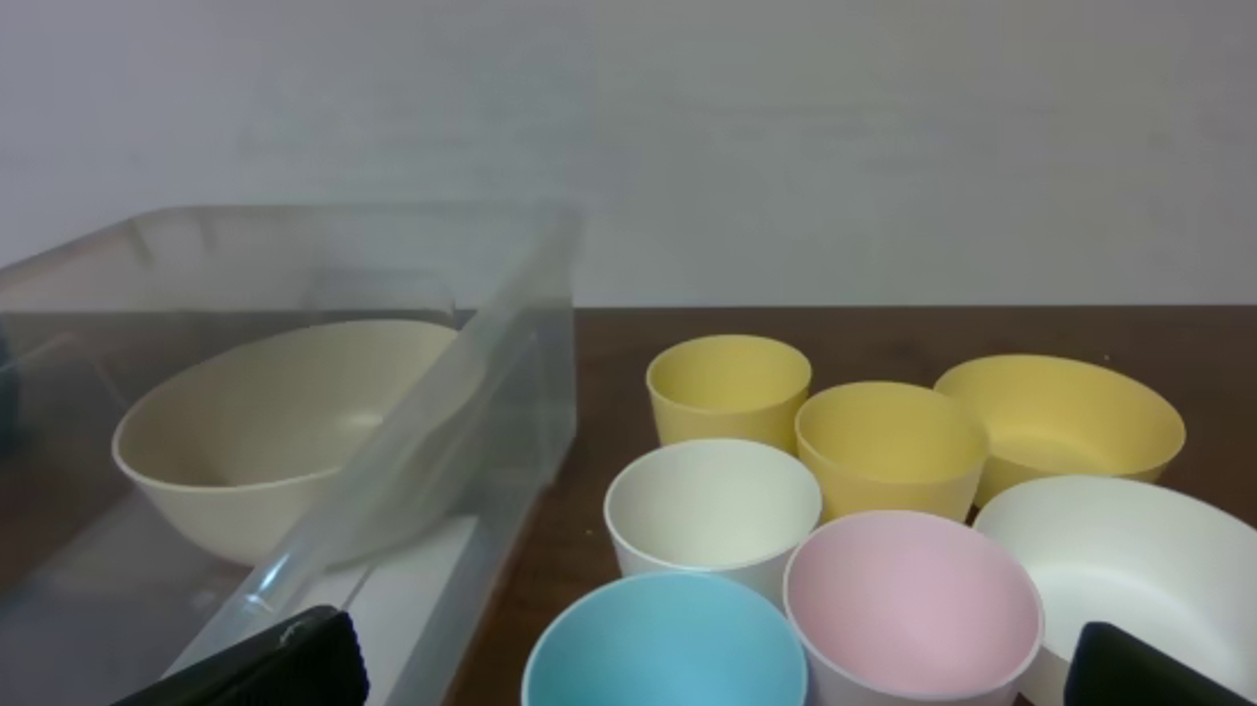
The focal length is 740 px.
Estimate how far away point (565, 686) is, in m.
0.216
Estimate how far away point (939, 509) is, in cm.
27.5
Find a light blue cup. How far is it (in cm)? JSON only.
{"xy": [668, 661], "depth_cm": 24.4}
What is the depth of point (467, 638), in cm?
31.6
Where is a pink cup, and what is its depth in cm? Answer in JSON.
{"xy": [916, 616], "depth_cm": 26.1}
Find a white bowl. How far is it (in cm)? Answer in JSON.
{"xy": [237, 440], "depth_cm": 39.8}
